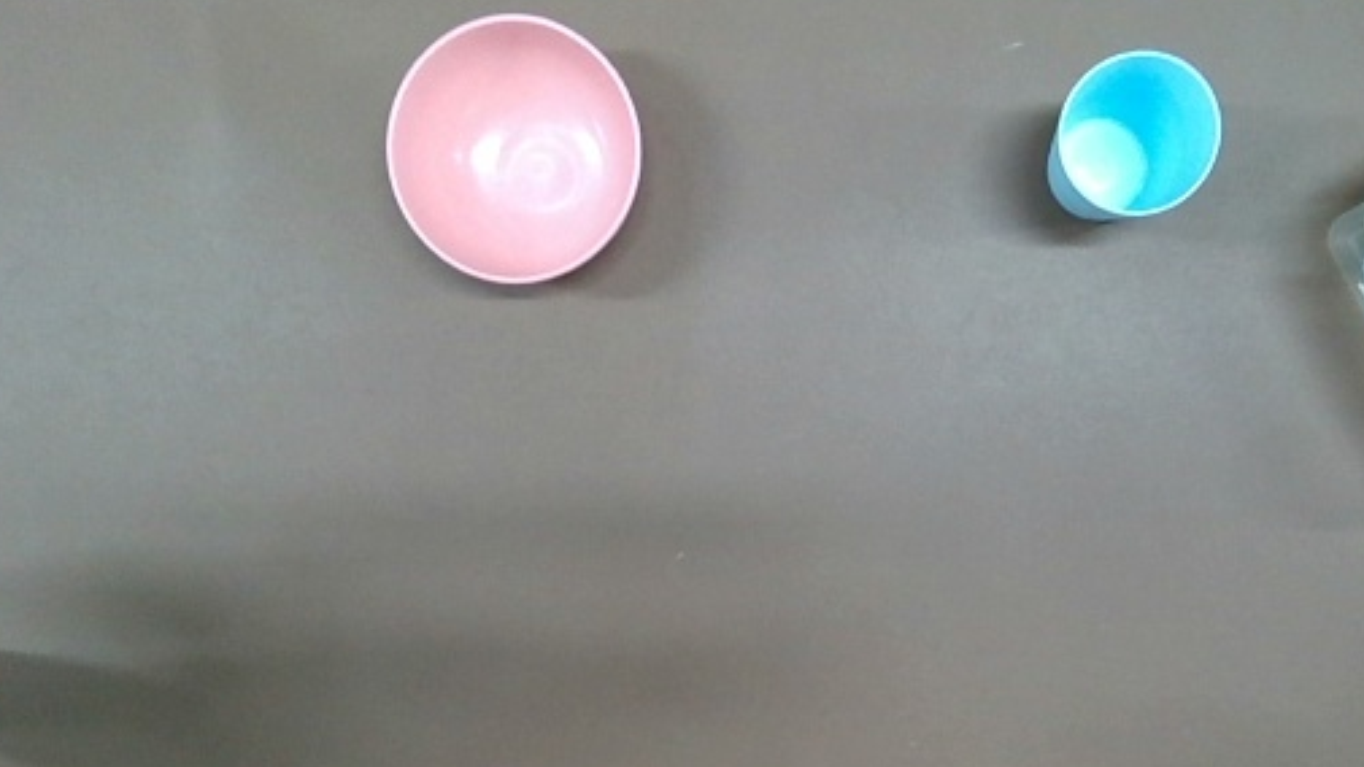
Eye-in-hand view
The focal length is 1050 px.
Operator: From which side should air be blown at the brighter blue cup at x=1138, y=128 to move it toward the photo's middle, right or left?
A) left
B) right
Robot: B
Operator: Scanning sideways across the image, starting from which edge, right or left, would the brighter blue cup turn up sooner?
A) right
B) left
Robot: A
